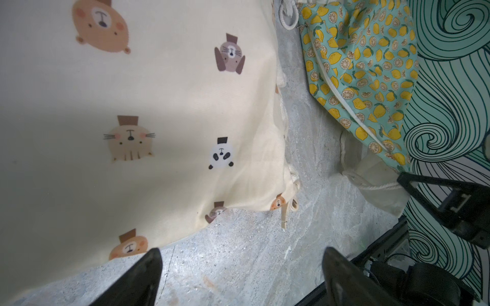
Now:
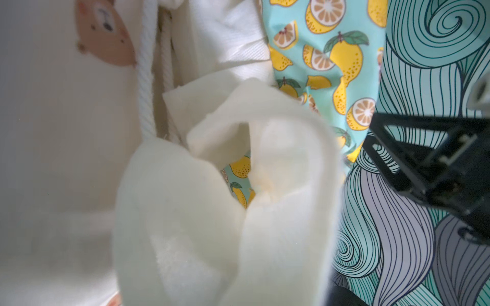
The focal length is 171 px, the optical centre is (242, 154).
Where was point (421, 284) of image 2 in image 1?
out of view
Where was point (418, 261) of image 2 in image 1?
out of view
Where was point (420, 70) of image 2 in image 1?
[451, 61]
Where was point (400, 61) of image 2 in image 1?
[427, 59]
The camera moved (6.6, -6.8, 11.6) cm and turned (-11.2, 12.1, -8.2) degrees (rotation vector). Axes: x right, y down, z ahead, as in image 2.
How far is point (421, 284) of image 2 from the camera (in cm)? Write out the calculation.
Same point in image 1: out of view, so can't triangulate
Depth ≈ 45.7 cm
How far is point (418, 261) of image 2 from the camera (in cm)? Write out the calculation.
Same point in image 1: out of view, so can't triangulate
Depth ≈ 45.5 cm
